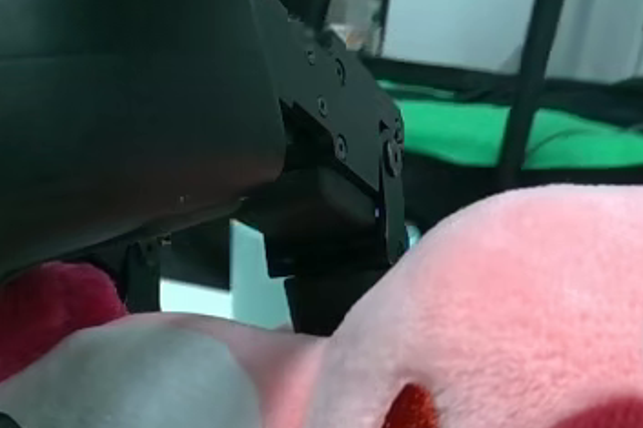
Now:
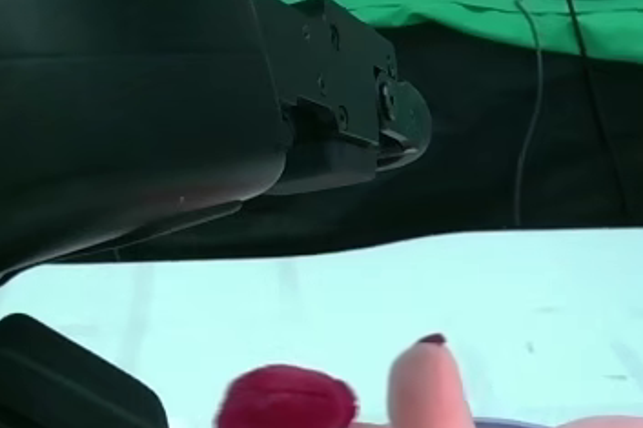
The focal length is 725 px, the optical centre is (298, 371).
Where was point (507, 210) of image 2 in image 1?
out of view
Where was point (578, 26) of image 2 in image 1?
out of view
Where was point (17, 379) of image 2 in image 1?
on the gripper
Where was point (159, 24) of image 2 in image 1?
on the gripper
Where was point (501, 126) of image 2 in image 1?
out of view
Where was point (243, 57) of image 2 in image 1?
on the gripper
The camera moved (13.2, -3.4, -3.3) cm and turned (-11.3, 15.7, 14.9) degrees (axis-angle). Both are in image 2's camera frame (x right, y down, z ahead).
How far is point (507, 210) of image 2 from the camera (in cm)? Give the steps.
In image 1: out of view, so can't triangulate
Depth by eye ~ 82.2 cm
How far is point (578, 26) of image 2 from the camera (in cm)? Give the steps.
In image 1: out of view, so can't triangulate
Depth by eye ~ 73.9 cm
